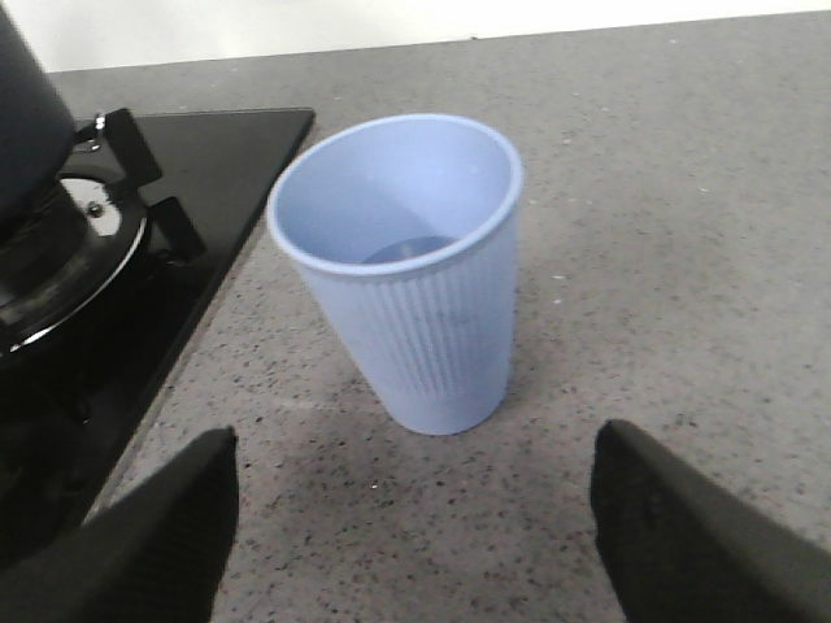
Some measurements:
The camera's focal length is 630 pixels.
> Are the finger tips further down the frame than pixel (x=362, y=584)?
No.
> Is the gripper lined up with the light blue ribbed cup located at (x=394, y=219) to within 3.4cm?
Yes.
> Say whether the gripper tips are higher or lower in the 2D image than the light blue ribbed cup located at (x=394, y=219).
Lower.
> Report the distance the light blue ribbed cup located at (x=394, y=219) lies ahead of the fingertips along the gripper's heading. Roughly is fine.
6in.
